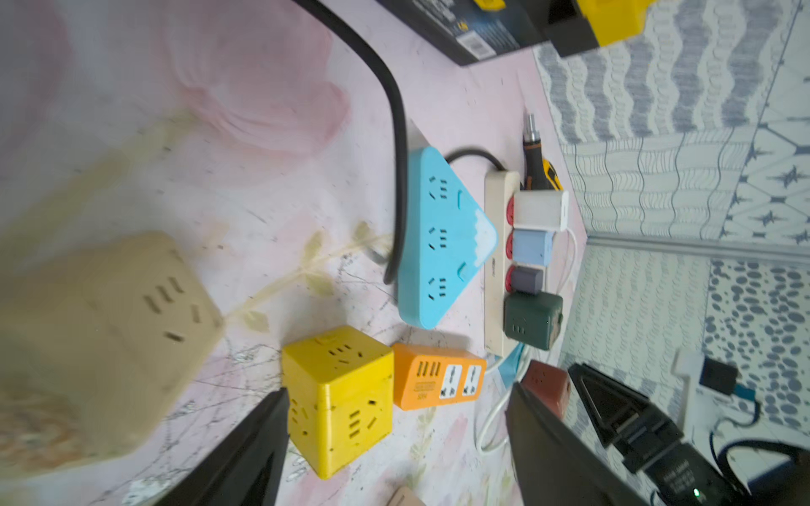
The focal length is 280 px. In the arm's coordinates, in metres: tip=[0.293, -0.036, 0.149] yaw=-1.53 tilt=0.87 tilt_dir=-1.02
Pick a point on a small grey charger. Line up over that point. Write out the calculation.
Small grey charger: pixel (526, 280)
Where the gripper would land: (255, 315)
Gap right in the image ~ 0.327 m
Gap up in the image ~ -0.019 m, ignoring height (the point only appears above the landing spot because of the viewpoint)
Image right, in the arm's axes = (cos(yaw), sin(yaw)) = (cos(-1.53), sin(-1.53)) = (0.041, -0.999)
Image up, in the arm's axes = (-sin(yaw), cos(yaw)) = (0.999, 0.041)
Move = gap right * image right + gap up * image up = 0.327 * (0.041, -0.999) + (-0.019) * (0.999, 0.041) = (-0.006, -0.327) m
Goal = tip + move = (0.293, -0.036) + (-0.006, -0.327) = (0.287, -0.363) m
Length of the move = sqrt((-0.006)**2 + (-0.327)**2) = 0.327 m
Lined up to begin with (within 0.02 m)? 0.327 >= 0.02, so no
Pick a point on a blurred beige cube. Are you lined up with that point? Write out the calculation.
Blurred beige cube: pixel (100, 342)
Where the gripper would land: (255, 315)
Gap right in the image ~ -0.068 m
Gap up in the image ~ 0.024 m, ignoring height (the point only appears below the landing spot because of the viewpoint)
Image right, in the arm's axes = (cos(yaw), sin(yaw)) = (cos(-1.53), sin(-1.53)) = (0.041, -0.999)
Image up, in the arm's axes = (-sin(yaw), cos(yaw)) = (0.999, 0.041)
Move = gap right * image right + gap up * image up = -0.068 * (0.041, -0.999) + 0.024 * (0.999, 0.041) = (0.021, 0.069) m
Goal = tip + move = (0.293, -0.036) + (0.021, 0.069) = (0.314, 0.033) m
Length of the move = sqrt(0.021**2 + 0.069**2) = 0.072 m
Lined up (within 0.02 m)? 0.072 >= 0.02, so no
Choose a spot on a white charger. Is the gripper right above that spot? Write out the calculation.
White charger: pixel (539, 210)
Where the gripper would land: (255, 315)
Gap right in the image ~ 0.316 m
Gap up in the image ~ 0.067 m
Image right, in the arm's axes = (cos(yaw), sin(yaw)) = (cos(-1.53), sin(-1.53)) = (0.041, -0.999)
Image up, in the arm's axes = (-sin(yaw), cos(yaw)) = (0.999, 0.041)
Move = gap right * image right + gap up * image up = 0.316 * (0.041, -0.999) + 0.067 * (0.999, 0.041) = (0.080, -0.313) m
Goal = tip + move = (0.293, -0.036) + (0.080, -0.313) = (0.373, -0.349) m
Length of the move = sqrt(0.080**2 + (-0.313)**2) = 0.323 m
Lined up (within 0.02 m)? 0.323 >= 0.02, so no
